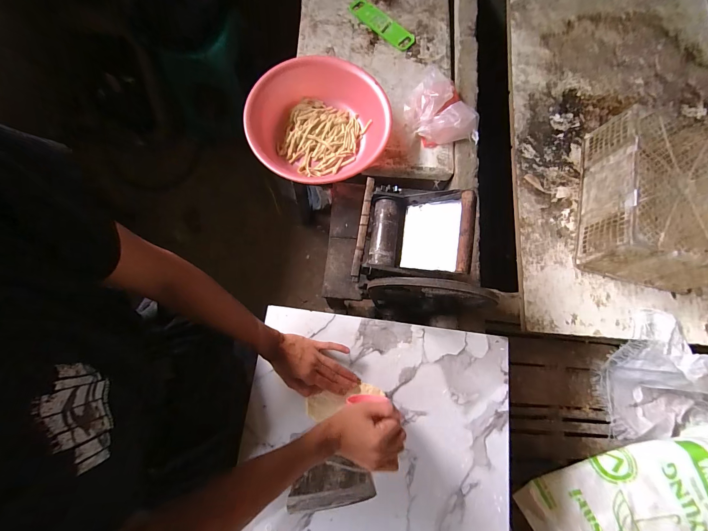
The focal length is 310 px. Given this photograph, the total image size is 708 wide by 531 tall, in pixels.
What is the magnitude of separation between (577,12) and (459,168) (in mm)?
803

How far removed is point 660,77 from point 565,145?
0.506m

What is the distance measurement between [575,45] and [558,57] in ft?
0.312

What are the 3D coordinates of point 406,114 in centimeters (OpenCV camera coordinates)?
(17.2, -49.6, 102.1)

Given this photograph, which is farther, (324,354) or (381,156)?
(381,156)

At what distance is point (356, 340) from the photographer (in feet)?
2.035

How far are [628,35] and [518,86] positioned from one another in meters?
0.500

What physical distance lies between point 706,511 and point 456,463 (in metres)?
0.736

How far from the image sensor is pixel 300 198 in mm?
1620

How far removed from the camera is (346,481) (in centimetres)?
55.2

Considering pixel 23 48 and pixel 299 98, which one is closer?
pixel 299 98

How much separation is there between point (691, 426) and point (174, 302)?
4.534 feet

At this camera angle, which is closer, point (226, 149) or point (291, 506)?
point (291, 506)

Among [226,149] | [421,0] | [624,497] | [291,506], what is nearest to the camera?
[291,506]

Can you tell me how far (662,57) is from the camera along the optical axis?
1116 mm

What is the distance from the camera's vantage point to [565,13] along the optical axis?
1151mm

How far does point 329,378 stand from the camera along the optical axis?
0.570 m

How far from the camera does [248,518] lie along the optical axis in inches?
15.04

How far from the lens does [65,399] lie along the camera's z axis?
24.3 centimetres

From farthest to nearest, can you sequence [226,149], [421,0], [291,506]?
[226,149], [421,0], [291,506]

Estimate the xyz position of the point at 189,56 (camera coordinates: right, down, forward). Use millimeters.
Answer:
(-720, -913, 1353)

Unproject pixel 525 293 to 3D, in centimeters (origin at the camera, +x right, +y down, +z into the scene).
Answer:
(48.5, 8.0, 87.7)

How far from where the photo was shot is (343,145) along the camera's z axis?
983 mm
